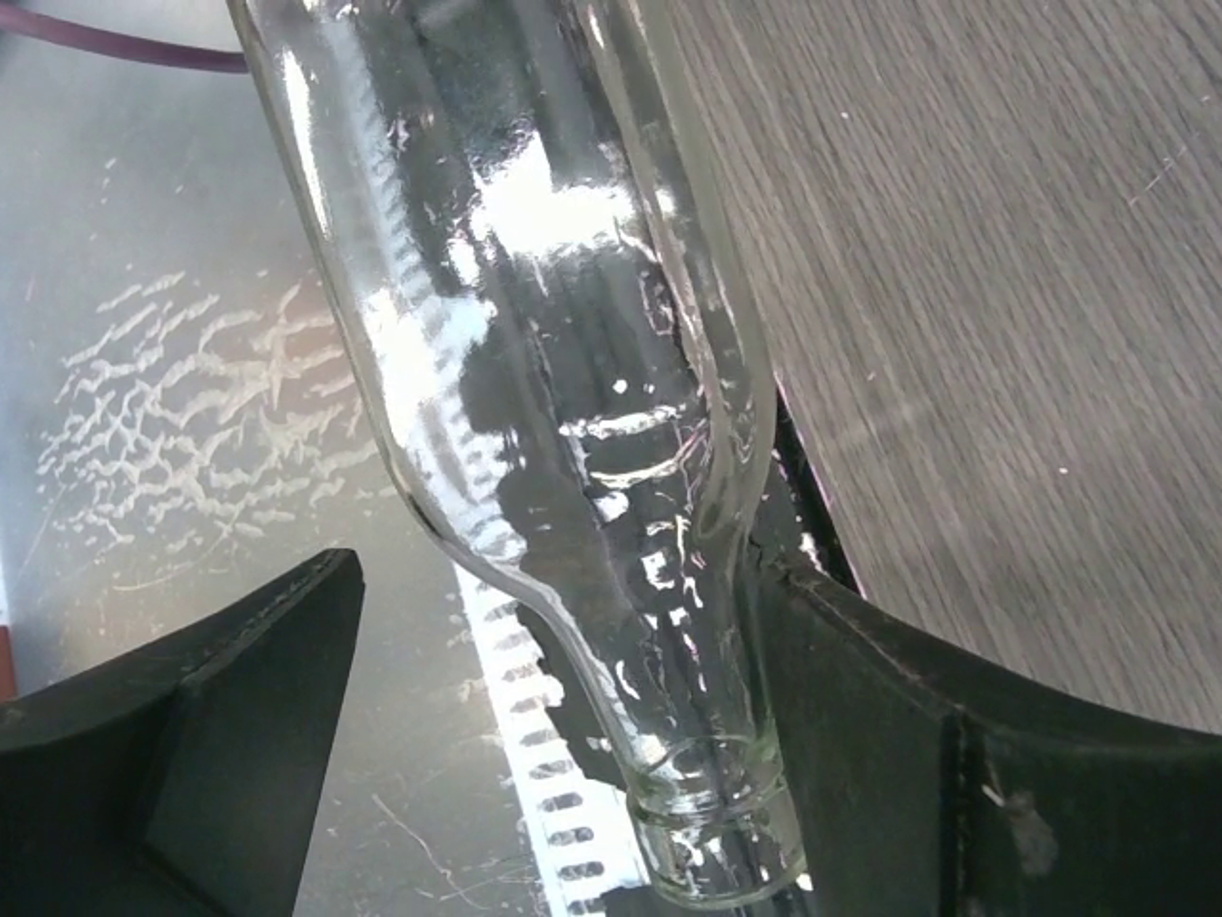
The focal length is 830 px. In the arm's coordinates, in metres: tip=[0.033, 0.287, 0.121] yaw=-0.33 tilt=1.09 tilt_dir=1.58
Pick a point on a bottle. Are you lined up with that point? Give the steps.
Bottle: at (604, 386)
Where the gripper would land if lowered vertically: (761, 565)
Error right in the image: about 0.023 m, after correcting for the viewing angle (in raw pixels, the point is left of the landing spot)
Error up in the image: about 0.027 m
Image right, in the arm's axes = (cos(yaw), sin(yaw)) = (cos(-0.33), sin(-0.33)) = (0.946, -0.324)
Image up, in the arm's axes = (-sin(yaw), cos(yaw)) = (0.324, 0.946)
Move = error right * image right + error up * image up = 0.023 * (0.946, -0.324) + 0.027 * (0.324, 0.946) = (0.031, 0.018) m
Target = tip + move = (0.033, 0.287) + (0.031, 0.018) = (0.064, 0.305) m
Distance to move = sqrt(0.031^2 + 0.018^2) = 0.036 m
Lined up (within 0.02 m)? 0.036 >= 0.02, so no
